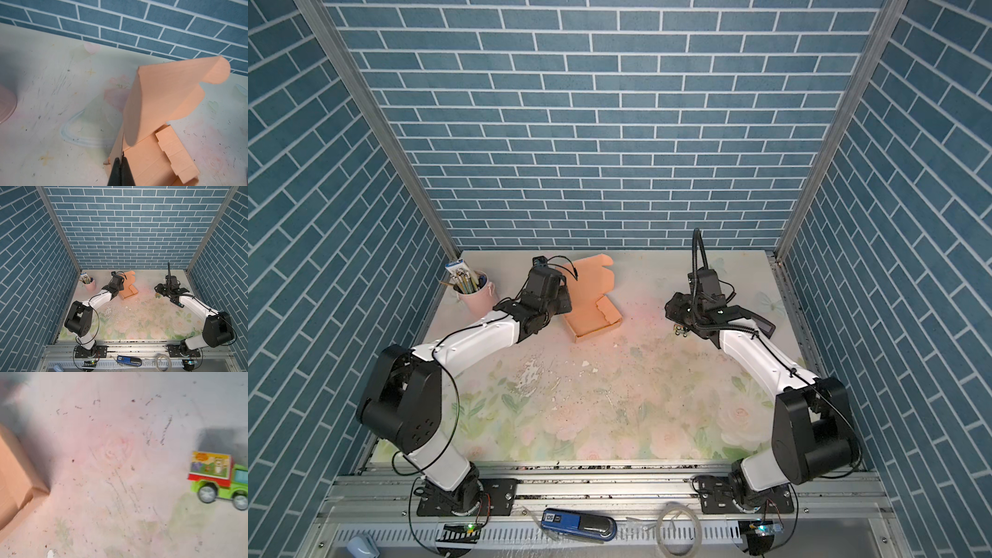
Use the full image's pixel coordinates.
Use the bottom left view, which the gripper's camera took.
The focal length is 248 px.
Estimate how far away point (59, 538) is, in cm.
28.8
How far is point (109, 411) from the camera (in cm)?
27.7
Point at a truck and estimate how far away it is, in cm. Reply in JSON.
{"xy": [223, 480], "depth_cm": 18.7}
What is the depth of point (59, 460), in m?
0.303
